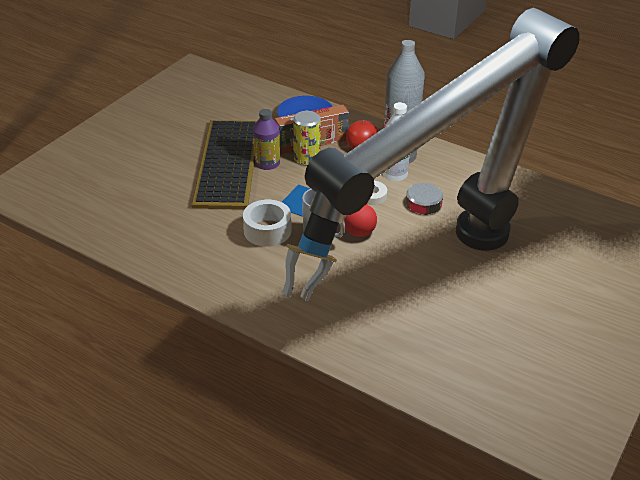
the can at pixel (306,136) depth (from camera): 2.08 meters
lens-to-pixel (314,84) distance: 3.62 meters
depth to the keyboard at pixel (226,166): 2.11 meters
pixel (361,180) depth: 1.57 meters
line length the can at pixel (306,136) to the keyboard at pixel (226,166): 0.21 meters
